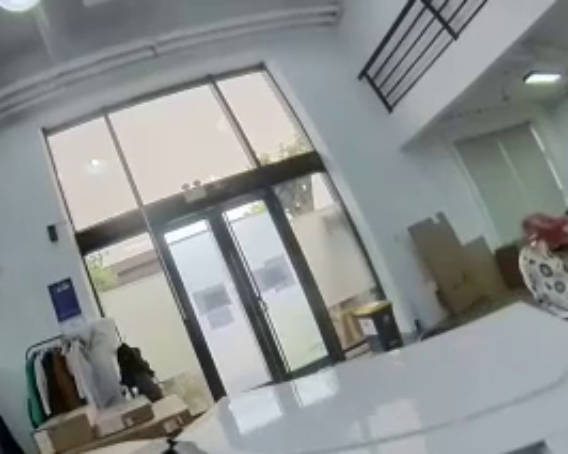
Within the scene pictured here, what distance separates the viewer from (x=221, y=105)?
4.465 m

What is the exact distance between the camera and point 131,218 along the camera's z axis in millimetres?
3554

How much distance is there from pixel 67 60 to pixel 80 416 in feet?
14.015

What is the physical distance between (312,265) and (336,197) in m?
1.011

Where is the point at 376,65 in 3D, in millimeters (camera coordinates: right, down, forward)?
(1358, -2250, 4580)

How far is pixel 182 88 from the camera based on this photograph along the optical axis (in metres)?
4.356

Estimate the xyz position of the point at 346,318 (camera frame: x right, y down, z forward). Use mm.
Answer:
(807, 1103, 4007)

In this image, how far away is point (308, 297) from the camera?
3960mm

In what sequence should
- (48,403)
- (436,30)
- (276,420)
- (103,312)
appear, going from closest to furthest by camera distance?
(276,420), (48,403), (103,312), (436,30)

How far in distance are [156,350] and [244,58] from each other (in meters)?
4.211

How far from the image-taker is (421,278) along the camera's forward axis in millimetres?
4140

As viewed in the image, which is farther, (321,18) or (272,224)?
(321,18)

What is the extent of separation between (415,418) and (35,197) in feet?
13.718

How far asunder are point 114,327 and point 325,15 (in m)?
5.242

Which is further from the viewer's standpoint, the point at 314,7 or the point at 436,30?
the point at 314,7

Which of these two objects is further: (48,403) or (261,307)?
(261,307)

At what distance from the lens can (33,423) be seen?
1.997 meters

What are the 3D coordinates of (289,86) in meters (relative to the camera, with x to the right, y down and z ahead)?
(0.133, -1.946, 4.546)

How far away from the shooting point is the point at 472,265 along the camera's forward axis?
4.311m

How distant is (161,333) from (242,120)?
9.932 ft

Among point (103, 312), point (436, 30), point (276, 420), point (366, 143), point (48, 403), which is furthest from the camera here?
point (366, 143)

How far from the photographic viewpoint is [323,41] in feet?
16.688

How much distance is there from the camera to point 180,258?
364.0 cm
